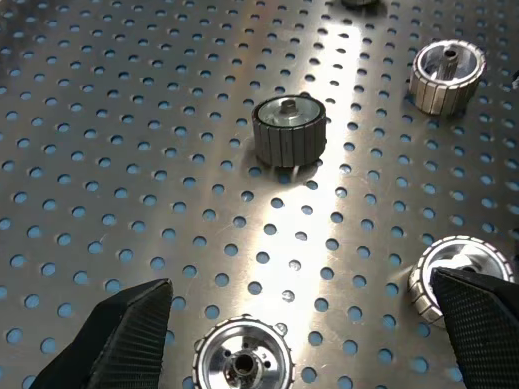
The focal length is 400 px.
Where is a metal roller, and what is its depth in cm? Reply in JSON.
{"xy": [448, 69], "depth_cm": 23.6}
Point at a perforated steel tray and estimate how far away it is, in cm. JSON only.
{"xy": [101, 170], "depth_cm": 21.8}
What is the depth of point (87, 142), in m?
0.226
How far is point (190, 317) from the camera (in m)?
0.181
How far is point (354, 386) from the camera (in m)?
0.169
